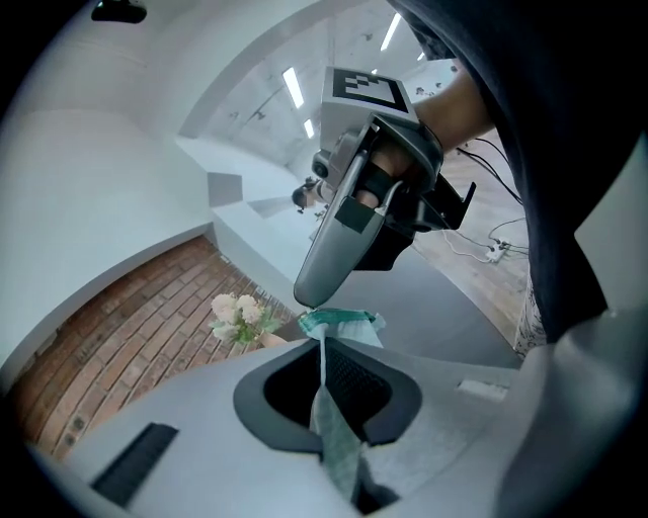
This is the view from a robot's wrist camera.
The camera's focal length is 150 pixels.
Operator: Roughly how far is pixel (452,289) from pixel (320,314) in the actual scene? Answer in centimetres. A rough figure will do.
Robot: 27cm
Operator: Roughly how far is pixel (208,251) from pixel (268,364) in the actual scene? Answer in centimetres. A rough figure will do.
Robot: 101cm
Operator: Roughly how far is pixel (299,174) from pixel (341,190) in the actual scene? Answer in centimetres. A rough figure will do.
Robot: 493cm
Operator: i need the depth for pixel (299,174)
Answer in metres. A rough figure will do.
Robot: 4.23m
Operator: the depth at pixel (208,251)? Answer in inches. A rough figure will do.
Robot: 32in
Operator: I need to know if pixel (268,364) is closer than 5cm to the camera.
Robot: no
